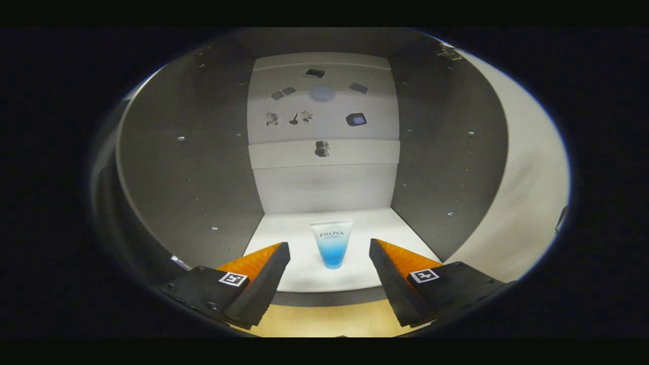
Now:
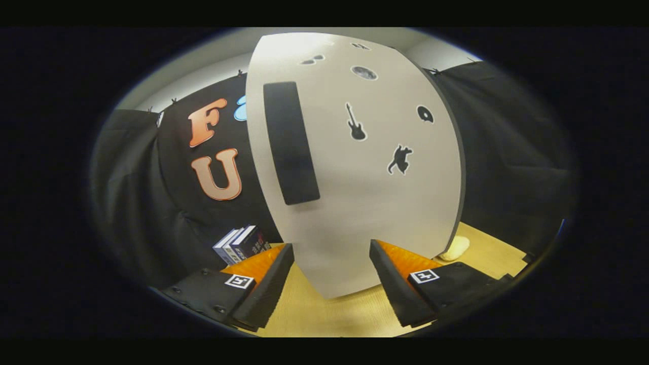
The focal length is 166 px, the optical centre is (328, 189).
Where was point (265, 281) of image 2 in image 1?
on the gripper
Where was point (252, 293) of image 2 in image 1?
on the gripper
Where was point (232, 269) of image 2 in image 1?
on the gripper
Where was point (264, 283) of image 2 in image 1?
on the gripper
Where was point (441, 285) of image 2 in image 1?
on the gripper
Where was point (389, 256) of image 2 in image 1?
on the gripper
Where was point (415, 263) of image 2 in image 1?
on the gripper
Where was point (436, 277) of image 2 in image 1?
on the gripper
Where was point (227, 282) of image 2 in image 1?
on the gripper
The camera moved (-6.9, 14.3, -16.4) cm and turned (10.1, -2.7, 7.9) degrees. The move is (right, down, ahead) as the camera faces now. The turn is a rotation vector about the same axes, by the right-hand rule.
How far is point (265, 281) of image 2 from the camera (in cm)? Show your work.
Same point in image 1: it moves with the camera, so can't triangulate
Estimated depth ≈ 8.5 cm
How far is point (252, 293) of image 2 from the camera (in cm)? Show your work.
Same point in image 1: it moves with the camera, so can't triangulate
Estimated depth ≈ 6.8 cm
